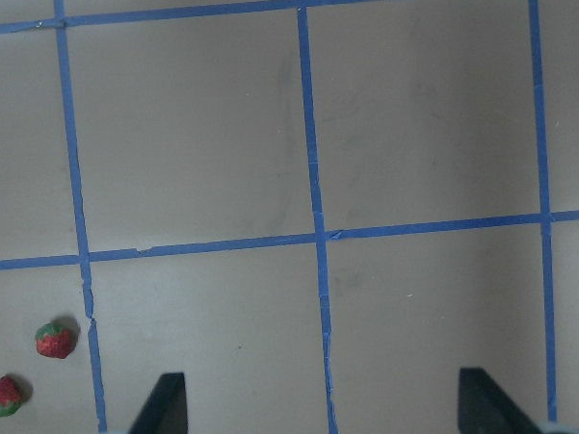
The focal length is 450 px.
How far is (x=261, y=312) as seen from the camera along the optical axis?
1.518 feet

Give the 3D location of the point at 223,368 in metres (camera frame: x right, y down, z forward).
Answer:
(-0.068, 0.158, 0.464)

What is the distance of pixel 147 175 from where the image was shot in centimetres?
45.4

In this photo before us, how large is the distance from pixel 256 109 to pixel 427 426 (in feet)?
1.239

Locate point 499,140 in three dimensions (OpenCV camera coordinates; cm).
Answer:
(21.6, -7.8, 46.1)

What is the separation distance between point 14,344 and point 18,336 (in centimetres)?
1.0

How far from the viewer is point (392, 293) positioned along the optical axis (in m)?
0.465

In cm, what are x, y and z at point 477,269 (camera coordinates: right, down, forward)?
(19.5, 5.5, 46.7)

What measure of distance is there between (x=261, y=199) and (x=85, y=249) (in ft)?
0.615

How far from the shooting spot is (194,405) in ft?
1.524

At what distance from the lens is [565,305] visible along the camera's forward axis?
470mm

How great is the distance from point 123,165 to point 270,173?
0.149 meters

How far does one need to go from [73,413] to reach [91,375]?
44 millimetres

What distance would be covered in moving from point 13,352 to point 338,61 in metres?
0.449

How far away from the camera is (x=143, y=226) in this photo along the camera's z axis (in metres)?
0.456

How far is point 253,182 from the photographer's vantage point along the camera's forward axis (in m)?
0.457

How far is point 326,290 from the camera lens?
1.521 feet

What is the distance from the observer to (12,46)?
0.445m
